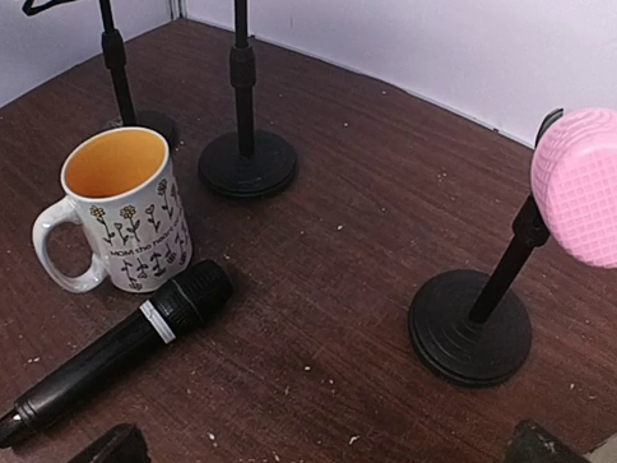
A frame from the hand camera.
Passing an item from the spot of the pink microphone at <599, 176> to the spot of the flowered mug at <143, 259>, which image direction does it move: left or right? left
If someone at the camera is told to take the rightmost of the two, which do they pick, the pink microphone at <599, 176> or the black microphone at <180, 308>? the pink microphone
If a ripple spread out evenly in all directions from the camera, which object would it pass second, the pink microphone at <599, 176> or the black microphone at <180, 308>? the black microphone
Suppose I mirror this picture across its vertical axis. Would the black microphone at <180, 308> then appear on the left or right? right
